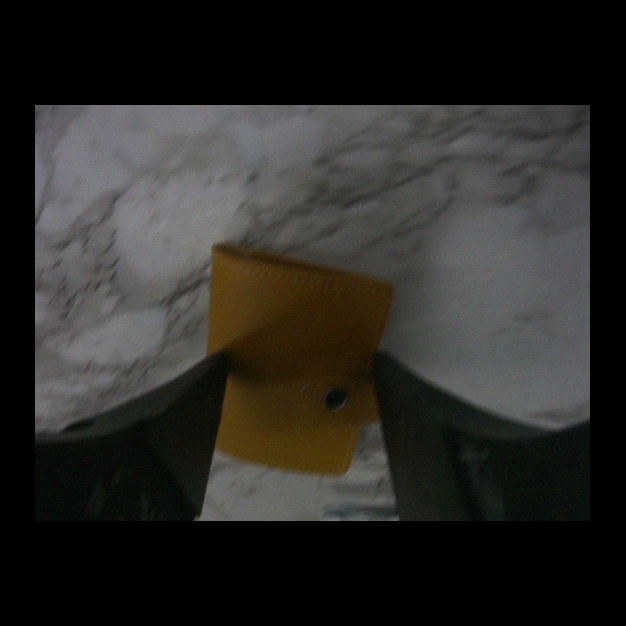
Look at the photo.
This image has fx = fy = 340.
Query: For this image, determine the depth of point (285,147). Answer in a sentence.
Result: The picture puts point (285,147) at a depth of 12.7 centimeters.
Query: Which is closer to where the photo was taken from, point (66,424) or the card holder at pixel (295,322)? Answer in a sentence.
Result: Between point (66,424) and the card holder at pixel (295,322), the one more in the foreground is the card holder at pixel (295,322).
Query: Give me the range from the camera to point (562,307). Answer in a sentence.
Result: Point (562,307) has a depth from the camera of 13.2 centimeters.
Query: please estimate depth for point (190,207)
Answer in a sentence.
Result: From the viewpoint of this photo, point (190,207) is 14.3 centimeters away.
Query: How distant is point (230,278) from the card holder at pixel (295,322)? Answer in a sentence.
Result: The estimated distance from point (230,278) to the card holder at pixel (295,322) is 3.0 centimeters.
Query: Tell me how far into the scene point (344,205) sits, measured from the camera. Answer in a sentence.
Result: Point (344,205) sits 13.2 centimeters from the camera.
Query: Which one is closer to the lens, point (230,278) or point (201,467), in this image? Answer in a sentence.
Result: Measured from the camera, the closer of point (230,278) and point (201,467) is point (201,467).
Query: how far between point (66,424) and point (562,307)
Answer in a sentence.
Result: The direct distance between point (66,424) and point (562,307) works out to 27.9 centimeters.
